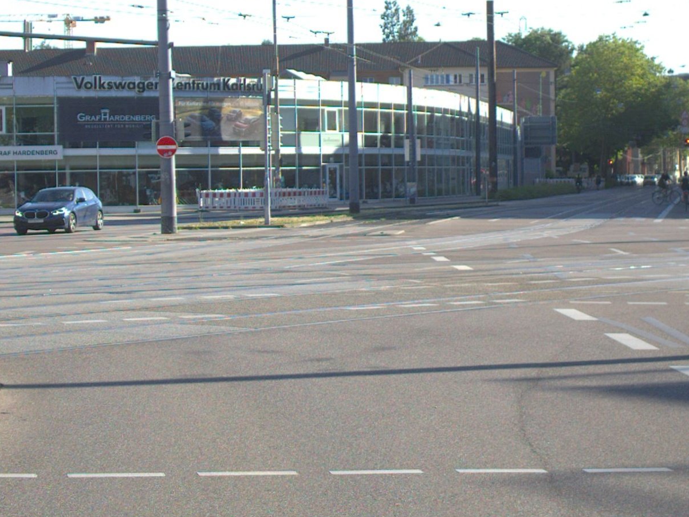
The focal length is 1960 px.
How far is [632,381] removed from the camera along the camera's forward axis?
626 inches

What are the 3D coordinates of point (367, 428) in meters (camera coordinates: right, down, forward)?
(0.15, 1.09, 12.73)

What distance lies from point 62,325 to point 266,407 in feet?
24.3

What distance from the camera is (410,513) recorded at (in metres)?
9.48

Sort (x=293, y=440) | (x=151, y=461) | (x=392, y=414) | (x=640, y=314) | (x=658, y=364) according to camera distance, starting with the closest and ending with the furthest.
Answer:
1. (x=151, y=461)
2. (x=293, y=440)
3. (x=392, y=414)
4. (x=658, y=364)
5. (x=640, y=314)

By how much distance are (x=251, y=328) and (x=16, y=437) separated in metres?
8.05

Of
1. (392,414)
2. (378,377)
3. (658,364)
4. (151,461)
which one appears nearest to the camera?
(151,461)

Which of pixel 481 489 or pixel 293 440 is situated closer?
pixel 481 489

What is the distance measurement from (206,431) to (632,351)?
681 cm

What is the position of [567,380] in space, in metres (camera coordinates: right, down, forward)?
(1.79, 0.97, 15.90)

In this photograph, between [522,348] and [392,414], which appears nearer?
[392,414]

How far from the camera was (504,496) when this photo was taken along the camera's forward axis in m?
9.91

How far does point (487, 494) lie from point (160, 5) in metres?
41.7

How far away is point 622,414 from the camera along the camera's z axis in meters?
13.8

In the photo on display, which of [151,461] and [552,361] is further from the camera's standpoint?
[552,361]

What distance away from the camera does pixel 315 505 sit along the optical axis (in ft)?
31.4

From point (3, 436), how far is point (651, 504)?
164 inches

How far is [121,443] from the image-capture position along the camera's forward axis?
11.9 m

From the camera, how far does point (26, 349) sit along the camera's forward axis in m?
17.9

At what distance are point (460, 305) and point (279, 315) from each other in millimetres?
2425

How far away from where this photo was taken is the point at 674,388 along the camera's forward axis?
50.5 ft

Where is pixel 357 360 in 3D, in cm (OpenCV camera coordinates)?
(11, 89, 1720)

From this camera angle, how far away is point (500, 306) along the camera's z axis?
23212 mm
